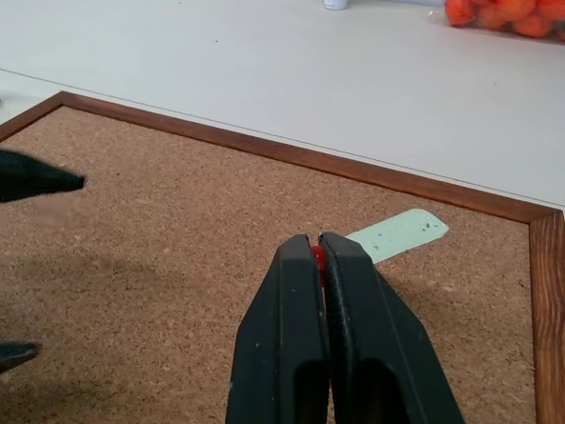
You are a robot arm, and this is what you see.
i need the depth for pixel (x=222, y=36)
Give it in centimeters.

45.3 centimetres.

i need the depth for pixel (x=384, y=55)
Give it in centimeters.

41.1 centimetres.

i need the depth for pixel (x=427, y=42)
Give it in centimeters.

43.8 centimetres.

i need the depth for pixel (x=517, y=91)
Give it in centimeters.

35.2 centimetres.

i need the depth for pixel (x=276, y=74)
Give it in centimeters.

37.6 centimetres.

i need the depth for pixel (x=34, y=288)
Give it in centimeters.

18.3 centimetres.

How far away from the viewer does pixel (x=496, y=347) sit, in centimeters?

16.3 centimetres.

